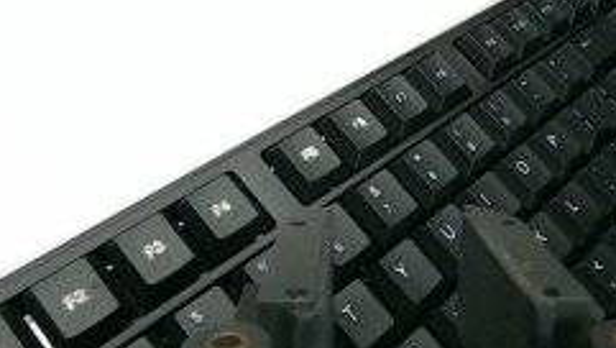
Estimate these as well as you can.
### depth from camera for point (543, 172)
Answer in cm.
That's 16.8 cm.

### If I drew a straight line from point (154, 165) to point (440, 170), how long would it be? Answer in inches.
Around 3.3 in.

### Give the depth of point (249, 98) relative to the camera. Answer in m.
0.186 m from the camera.

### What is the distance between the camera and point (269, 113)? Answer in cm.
It's about 18.5 cm away.

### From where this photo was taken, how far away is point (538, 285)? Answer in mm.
Roughly 75 mm.

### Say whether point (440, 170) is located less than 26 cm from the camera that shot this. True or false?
True.

